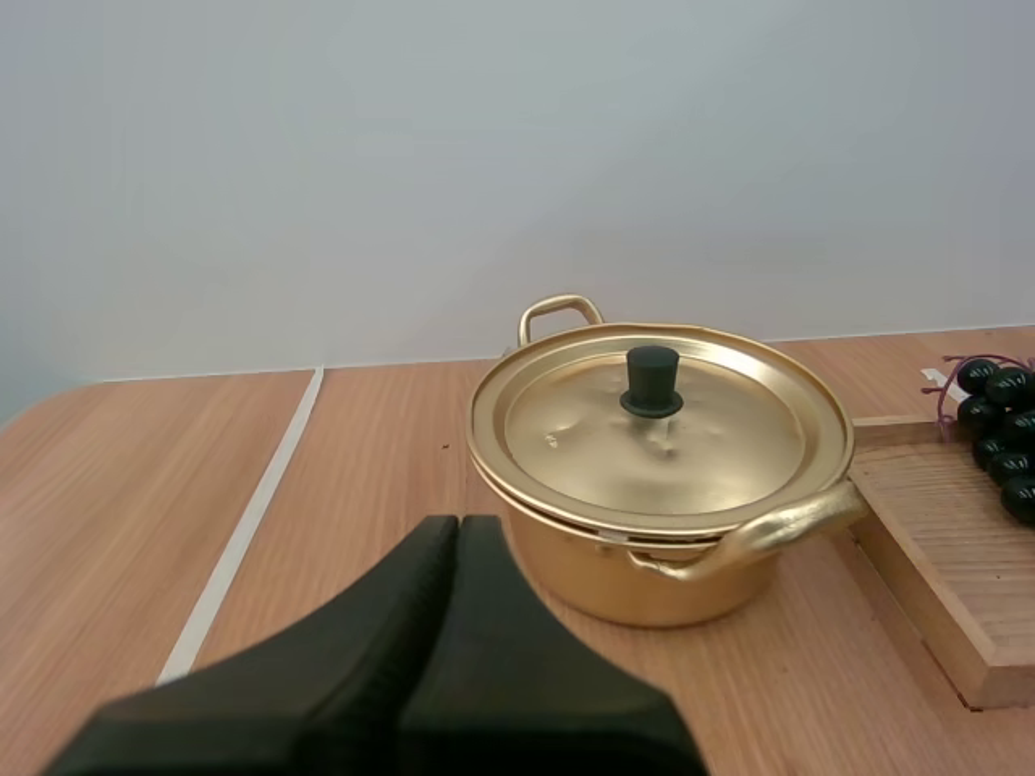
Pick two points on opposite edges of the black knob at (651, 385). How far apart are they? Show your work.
True size ~ 3.3 cm
Edge pixels: (651, 345), (651, 417)
Size in the image = 417 - 345 = 72 px
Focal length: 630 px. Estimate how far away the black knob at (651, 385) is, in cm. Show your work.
Depth = focal length * true size / size in the image = 630 * 3.3 / 72 = 28.9 cm
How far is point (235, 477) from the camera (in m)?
0.38
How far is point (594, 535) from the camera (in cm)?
22.6
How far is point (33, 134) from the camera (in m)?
0.40
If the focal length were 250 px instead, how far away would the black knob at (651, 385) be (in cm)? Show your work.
Depth = focal length * true size / size in the image = 250 * 3.3 / 72 = 11.5 cm
